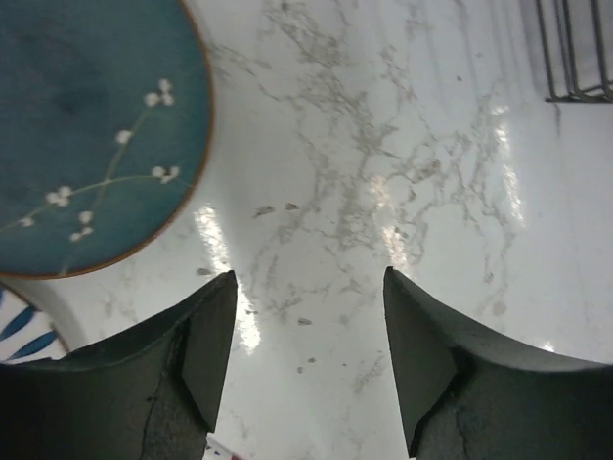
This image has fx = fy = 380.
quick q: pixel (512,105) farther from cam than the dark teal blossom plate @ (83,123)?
yes
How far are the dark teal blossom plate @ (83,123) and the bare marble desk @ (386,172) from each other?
I'd say 21 cm.
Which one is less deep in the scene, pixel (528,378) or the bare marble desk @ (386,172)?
Pixel (528,378) is in front.
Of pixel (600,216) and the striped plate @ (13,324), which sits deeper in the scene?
Pixel (600,216) is further.
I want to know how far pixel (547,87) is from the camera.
29 cm from the camera.
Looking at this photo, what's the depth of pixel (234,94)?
Approximately 26 cm.
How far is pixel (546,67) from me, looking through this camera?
Pixel (546,67) sits about 29 cm away.
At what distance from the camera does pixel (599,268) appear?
It's 33 cm away.
